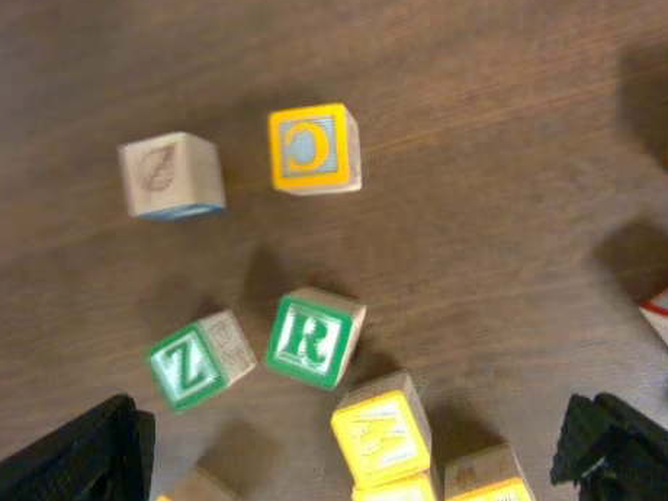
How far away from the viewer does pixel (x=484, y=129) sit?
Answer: By my estimate, pixel (x=484, y=129) is 200 millimeters from the camera.
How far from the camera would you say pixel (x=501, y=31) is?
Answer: The distance between the lens and pixel (x=501, y=31) is 198 millimeters.
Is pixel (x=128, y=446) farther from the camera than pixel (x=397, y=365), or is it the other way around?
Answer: Of pixel (x=128, y=446) and pixel (x=397, y=365), the more remote from the camera is pixel (x=397, y=365).
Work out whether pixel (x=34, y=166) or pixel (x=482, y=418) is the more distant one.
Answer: When pixel (x=34, y=166) and pixel (x=482, y=418) are compared by camera distance, the farther is pixel (x=34, y=166).
